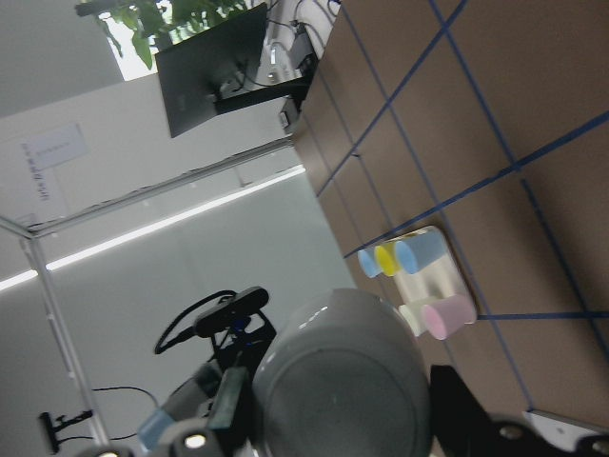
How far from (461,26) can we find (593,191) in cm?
29.8

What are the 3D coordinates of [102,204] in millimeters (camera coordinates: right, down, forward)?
(-676, -81, 1465)

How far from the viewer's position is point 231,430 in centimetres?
11.4

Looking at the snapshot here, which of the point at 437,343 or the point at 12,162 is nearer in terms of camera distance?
the point at 437,343

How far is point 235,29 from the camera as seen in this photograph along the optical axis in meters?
1.201

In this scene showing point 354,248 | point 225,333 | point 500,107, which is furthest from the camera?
point 354,248

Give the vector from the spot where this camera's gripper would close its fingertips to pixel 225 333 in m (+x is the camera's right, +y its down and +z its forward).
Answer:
(-0.105, 0.063, 0.347)

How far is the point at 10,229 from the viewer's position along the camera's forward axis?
1.274m

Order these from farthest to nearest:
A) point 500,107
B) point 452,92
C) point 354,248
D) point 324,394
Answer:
point 354,248
point 452,92
point 500,107
point 324,394

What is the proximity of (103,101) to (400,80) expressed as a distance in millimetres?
2400

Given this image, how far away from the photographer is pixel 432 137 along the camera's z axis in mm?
816

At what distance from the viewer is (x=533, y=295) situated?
730 mm

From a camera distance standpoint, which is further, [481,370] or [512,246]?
[481,370]

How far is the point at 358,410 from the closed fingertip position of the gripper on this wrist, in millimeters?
24

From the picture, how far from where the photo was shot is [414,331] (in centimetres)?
100.5

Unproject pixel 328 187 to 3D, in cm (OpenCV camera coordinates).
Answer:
(7.2, -13.4, 142.4)

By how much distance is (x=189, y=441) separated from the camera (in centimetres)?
10.8

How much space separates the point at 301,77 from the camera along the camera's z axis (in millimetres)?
1359

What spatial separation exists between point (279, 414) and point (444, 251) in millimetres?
823

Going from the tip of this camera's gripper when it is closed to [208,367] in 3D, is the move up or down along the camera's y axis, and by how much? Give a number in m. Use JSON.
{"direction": "down", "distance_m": 0.118}

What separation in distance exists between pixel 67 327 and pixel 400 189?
110.6 centimetres

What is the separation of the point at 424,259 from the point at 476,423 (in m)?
0.801

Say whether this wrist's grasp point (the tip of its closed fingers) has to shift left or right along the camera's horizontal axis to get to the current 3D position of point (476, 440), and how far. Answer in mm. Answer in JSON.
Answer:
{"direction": "right", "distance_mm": 29}

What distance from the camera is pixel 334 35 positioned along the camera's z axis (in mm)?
1003

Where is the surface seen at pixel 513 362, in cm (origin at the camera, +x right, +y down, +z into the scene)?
(40.0, 25.9, 85.5)

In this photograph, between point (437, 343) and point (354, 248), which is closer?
point (437, 343)

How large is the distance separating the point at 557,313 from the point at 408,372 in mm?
672
